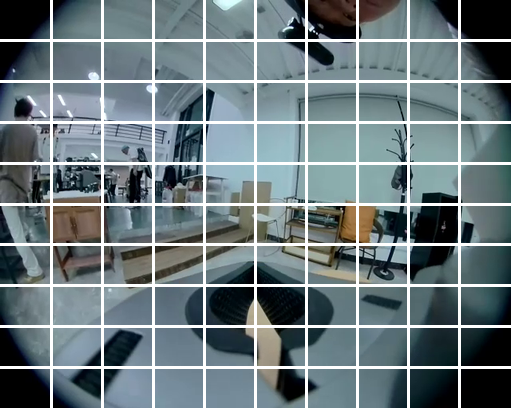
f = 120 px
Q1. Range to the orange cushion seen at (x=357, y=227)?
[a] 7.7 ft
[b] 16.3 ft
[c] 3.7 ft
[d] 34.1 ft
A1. c

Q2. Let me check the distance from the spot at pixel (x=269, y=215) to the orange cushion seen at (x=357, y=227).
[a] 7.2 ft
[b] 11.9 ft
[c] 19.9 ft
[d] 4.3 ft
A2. d

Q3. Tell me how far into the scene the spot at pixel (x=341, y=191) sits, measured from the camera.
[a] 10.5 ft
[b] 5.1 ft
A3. b

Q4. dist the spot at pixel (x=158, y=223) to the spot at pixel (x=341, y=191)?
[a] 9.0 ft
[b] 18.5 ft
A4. a

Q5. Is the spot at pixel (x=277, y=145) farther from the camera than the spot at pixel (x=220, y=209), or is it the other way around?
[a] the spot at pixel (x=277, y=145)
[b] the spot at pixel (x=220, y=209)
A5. b

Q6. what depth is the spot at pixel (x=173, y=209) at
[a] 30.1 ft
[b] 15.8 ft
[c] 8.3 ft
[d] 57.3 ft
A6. c

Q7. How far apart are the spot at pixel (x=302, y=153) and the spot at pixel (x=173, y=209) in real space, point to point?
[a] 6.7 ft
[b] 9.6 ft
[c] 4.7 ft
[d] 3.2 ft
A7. b

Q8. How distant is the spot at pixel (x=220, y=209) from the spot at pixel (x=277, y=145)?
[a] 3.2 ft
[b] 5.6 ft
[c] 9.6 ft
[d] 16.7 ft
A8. b

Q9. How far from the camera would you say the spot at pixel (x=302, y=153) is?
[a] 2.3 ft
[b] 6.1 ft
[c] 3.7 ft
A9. b

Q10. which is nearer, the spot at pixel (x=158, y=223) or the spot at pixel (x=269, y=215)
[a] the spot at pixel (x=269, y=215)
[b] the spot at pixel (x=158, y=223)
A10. b

